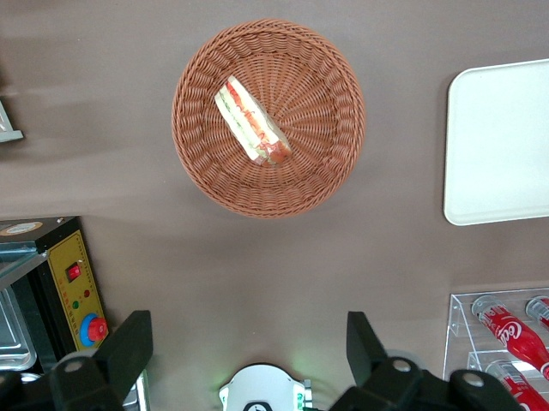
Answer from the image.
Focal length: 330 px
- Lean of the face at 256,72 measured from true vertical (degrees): 85 deg
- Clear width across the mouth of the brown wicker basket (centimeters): 27 cm
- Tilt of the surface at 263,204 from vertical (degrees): 35 deg
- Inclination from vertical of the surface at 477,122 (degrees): 90 deg
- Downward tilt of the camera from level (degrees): 72 deg
